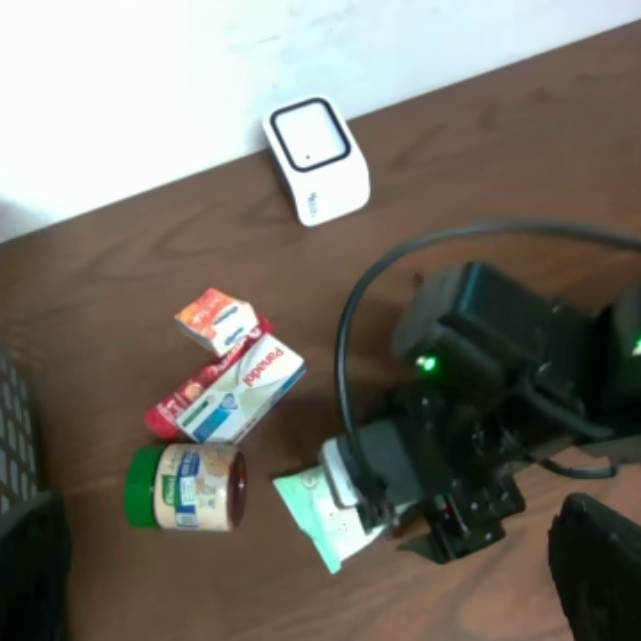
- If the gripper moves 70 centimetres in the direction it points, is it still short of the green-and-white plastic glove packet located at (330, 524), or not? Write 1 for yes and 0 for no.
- 0
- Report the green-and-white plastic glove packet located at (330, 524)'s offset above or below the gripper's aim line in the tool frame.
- 28.1 centimetres down
